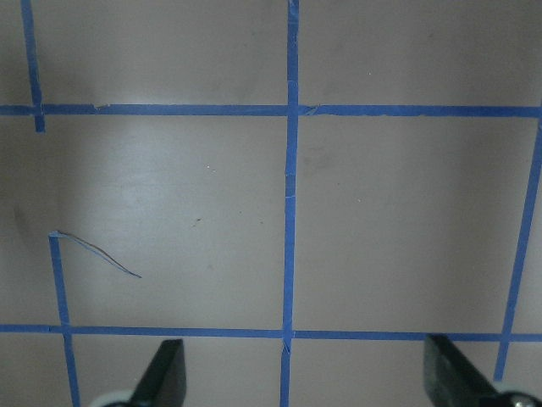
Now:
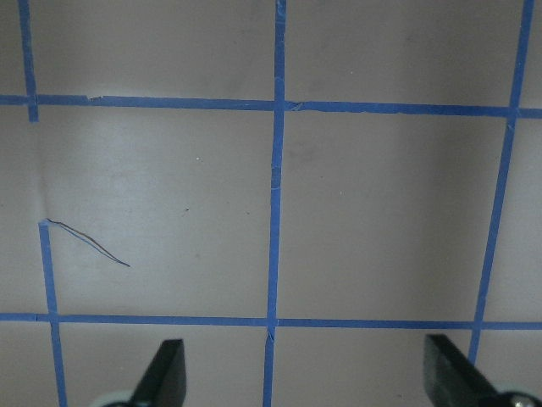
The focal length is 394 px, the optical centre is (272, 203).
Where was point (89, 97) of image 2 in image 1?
[96, 106]
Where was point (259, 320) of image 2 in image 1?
[275, 331]
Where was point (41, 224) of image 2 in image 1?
[50, 236]
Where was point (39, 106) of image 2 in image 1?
[45, 116]
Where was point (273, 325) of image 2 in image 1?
[289, 337]
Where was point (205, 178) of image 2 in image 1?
[216, 187]
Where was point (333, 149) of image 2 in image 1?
[350, 155]
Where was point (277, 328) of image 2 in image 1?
[293, 340]
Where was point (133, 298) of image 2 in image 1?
[145, 309]
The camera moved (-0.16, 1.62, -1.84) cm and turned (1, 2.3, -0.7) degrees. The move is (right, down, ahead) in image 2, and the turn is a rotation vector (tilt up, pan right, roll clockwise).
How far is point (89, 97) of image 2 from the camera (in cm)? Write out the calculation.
Match in image 1: (96, 106)
Lens distortion: small
With the camera's turn undone = (96, 106) rotated by (-1, -2.3, 0.7) degrees = (79, 109)
Disparity in y = 109 - 97 = 12 px
Pixels from centre = 109 - 203 = -94 px
Depth = (focal length * move down - pixels from centre * move ahead) / disparity = (394 * 1.62 - (-94) * (-1.84)) / 12 = (638.28 - 172.96) / 12 = 465.32 / 12 = 38.8 cm
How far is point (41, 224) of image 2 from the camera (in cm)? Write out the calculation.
Match in image 1: (50, 236)
Lens distortion: small
With the camera's turn undone = (50, 236) rotated by (-1, -2.3, 0.7) degrees = (28, 241)
Disparity in y = 241 - 224 = 17 px
Pixels from centre = 241 - 203 = 38 px
Depth = (focal length * move down - pixels from centre * move ahead) / disparity = (394 * 1.62 - 38 * (-1.84)) / 17 = (638.28 - (-69.92)) / 17 = 708.2 / 17 = 41.7 cm
